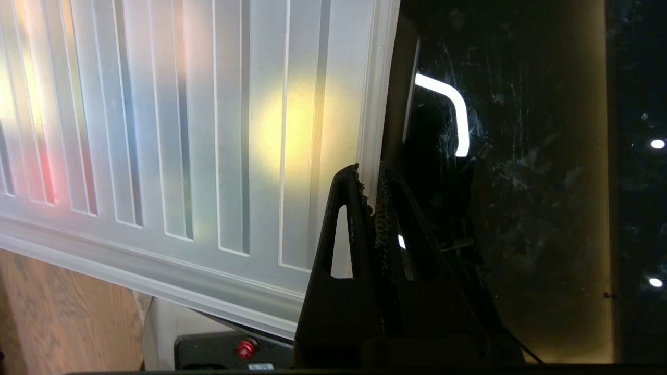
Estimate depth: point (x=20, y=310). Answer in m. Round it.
1.04 metres
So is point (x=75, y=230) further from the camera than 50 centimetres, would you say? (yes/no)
no
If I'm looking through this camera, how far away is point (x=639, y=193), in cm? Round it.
18 centimetres
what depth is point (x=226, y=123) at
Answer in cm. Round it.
16 centimetres
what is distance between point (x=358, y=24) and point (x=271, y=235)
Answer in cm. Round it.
10 centimetres
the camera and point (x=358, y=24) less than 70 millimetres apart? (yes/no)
no
